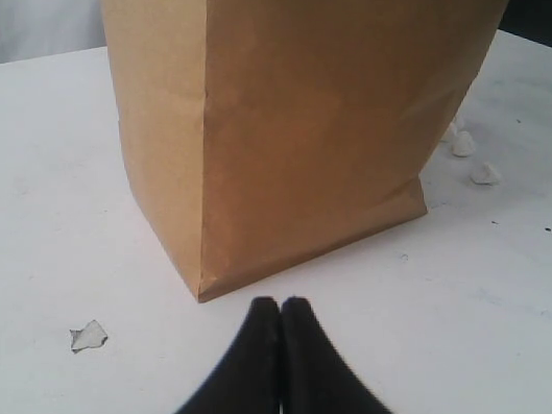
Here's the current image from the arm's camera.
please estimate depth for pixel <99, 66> 65.9 cm.
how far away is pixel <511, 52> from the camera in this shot 77.4 cm.
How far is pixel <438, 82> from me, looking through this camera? 30.9 cm.
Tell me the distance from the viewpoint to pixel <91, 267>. 35.7 cm.
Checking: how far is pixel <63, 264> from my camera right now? 35.9 cm.
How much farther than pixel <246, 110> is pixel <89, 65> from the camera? 40.9 cm.
